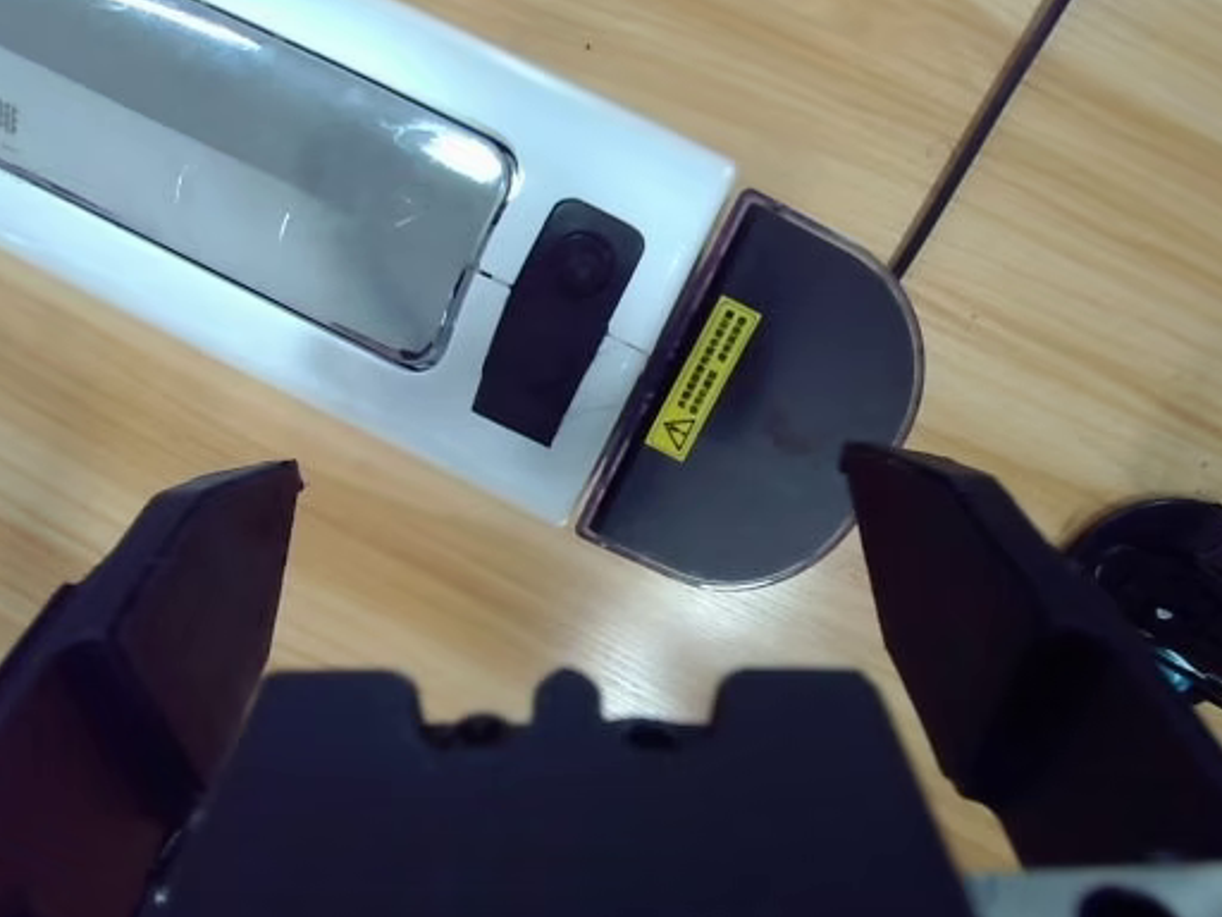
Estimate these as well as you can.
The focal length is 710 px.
Judging by the image, how wide do you think the black button at 566,292 is?
=> The black button at 566,292: about 0.8 in.
What's the physical length of the black button at 566,292?
=> I make the black button at 566,292 about 1.9 in.
Say the depth of the grey tank lid at 760,399.
=> The grey tank lid at 760,399 sits about 7.7 in away.
Judging from the image, how far is the black button at 566,292 from the grey tank lid at 760,399?
=> About 3.0 in, straight-line.
